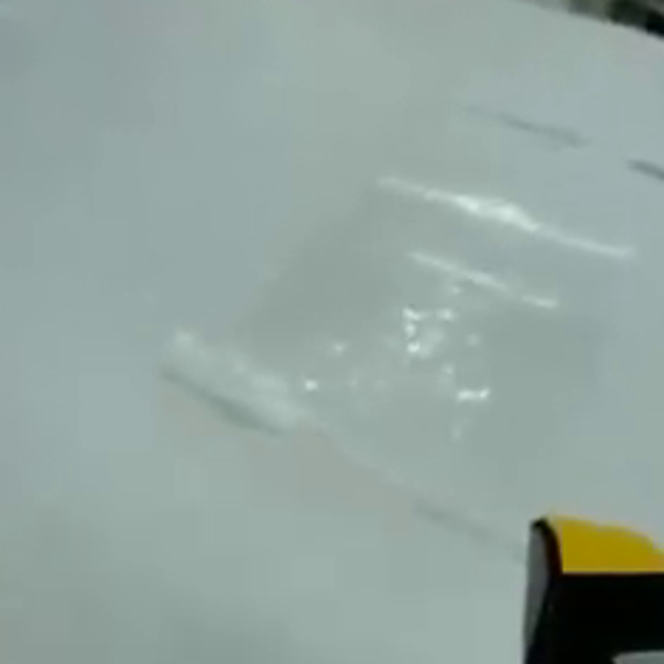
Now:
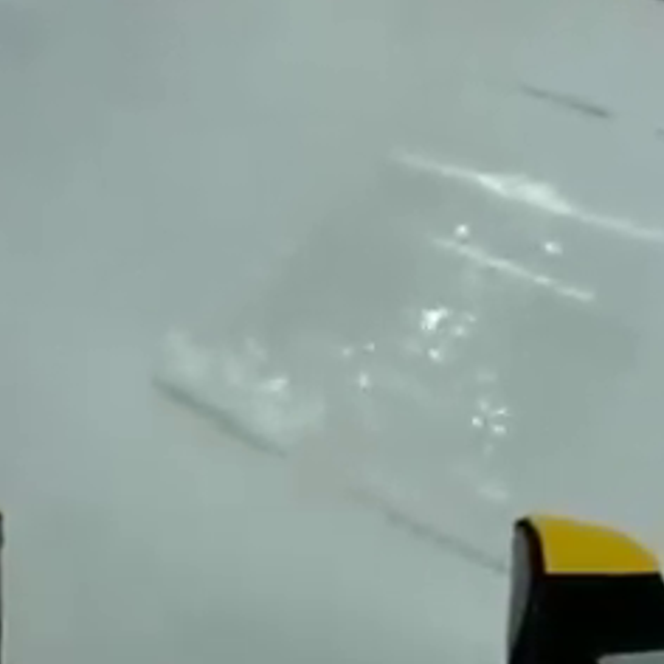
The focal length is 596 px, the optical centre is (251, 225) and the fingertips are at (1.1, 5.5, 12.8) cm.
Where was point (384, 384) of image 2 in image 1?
[372, 383]
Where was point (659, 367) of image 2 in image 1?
[627, 371]
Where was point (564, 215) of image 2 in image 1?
[539, 234]
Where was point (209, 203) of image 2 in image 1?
[206, 219]
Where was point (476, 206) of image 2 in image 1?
[454, 225]
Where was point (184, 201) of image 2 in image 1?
[182, 215]
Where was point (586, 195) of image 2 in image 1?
[563, 218]
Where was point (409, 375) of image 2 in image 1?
[395, 376]
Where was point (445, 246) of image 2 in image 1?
[425, 261]
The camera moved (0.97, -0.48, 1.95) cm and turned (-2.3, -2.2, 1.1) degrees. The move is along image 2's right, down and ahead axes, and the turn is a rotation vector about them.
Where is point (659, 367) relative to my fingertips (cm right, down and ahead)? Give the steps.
In image 1: (627, 371)
Lens distortion: large, but it mostly cancels out here
Corrected for the turn = (627, 371) rotated by (2.3, 2.2, -1.1) degrees = (659, 342)
Parallax in y = 342 − 367 = -25 px
Pixels from centre = 342 − 225 = 117 px
Depth = (focal length × move down − pixels from centre × move ahead) ÷ parallax = (596 × (-0.48) − 117 × 1.95) ÷ (-25) = (-286.08 − 228.15) ÷ (-25) = -514.23 ÷ (-25) = 20.6 cm
Right of the camera ≈ 17.5 cm
Down from the camera ≈ 6.0 cm
From the fingertips = (right, down, depth) − fingertips = (17.5, 6.0, 20.6) − (1.1, 5.5, 12.8) = (16.4, 0.5, 7.8) cm
Between the fingers? no
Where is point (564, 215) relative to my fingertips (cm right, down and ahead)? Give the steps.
In image 1: (539, 234)
Lens distortion: too large to triangulate
Estimated depth ≈ 28.4 cm
Right of the camera ≈ 16.5 cm
Down from the camera ≈ -0.6 cm
From the fingertips = (right, down, depth) − fingertips = (16.5, -0.6, 28.4) − (1.1, 5.5, 12.8) = (15.4, -6.1, 15.6) cm
Between the fingers? no
